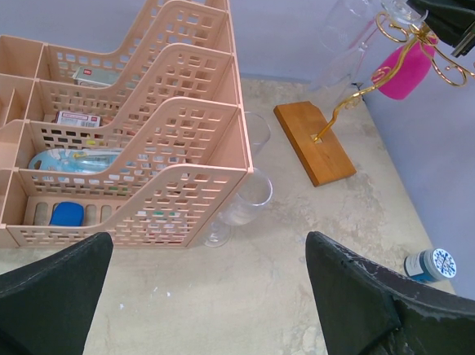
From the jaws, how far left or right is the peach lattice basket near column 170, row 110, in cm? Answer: left: 4.8 cm
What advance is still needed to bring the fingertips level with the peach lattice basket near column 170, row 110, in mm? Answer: roughly 208 mm
